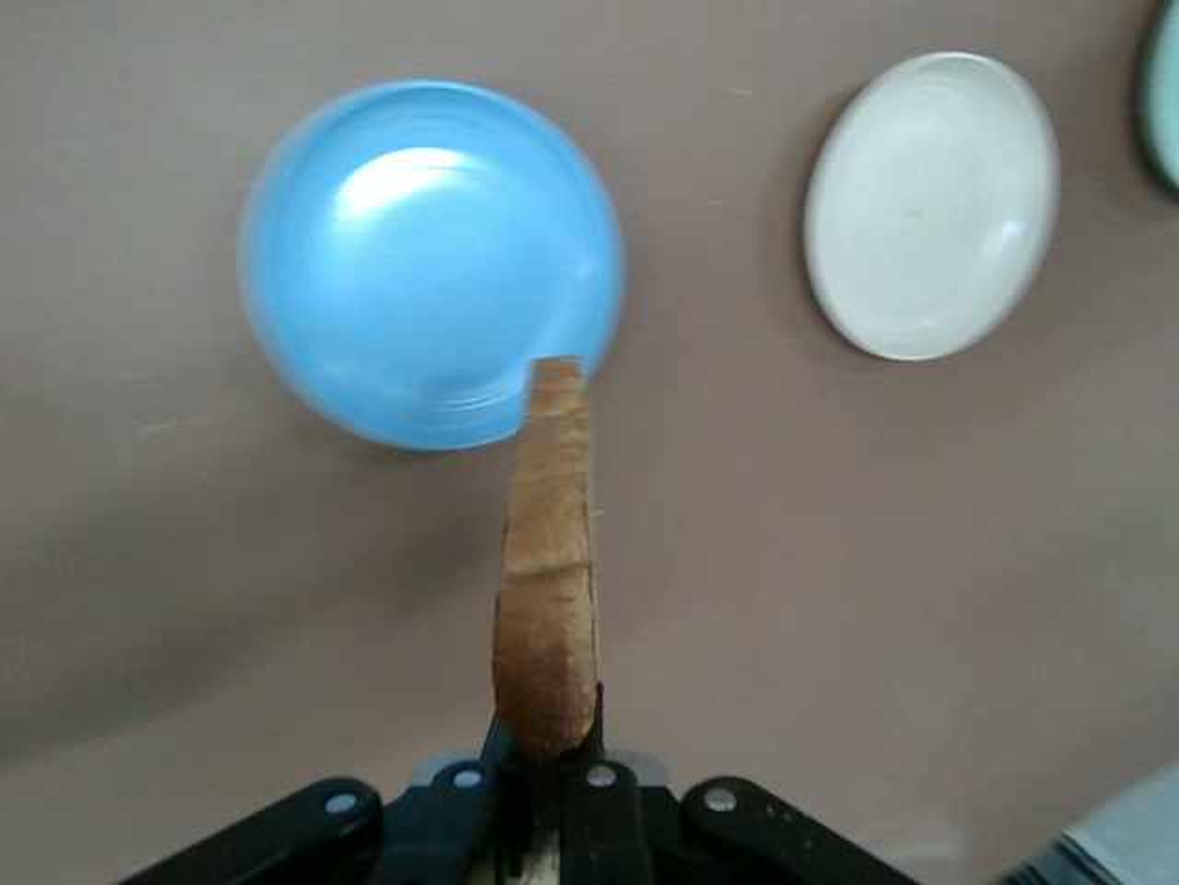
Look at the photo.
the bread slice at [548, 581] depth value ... 14 cm
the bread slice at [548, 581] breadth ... 2 cm
